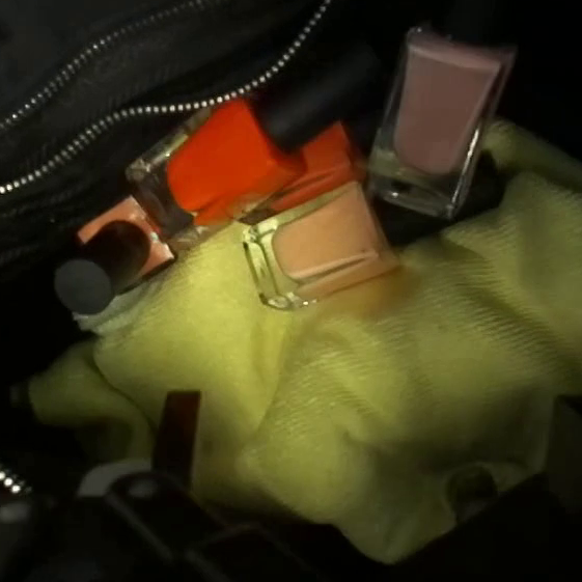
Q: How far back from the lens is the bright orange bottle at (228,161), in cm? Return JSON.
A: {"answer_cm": 20.9}
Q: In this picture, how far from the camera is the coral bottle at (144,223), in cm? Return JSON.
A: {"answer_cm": 22.9}
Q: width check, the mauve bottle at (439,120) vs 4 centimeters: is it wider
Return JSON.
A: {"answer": false}
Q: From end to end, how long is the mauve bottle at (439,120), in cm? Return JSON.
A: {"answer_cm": 4.6}
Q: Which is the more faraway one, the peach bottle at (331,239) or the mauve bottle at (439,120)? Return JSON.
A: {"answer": "peach bottle"}
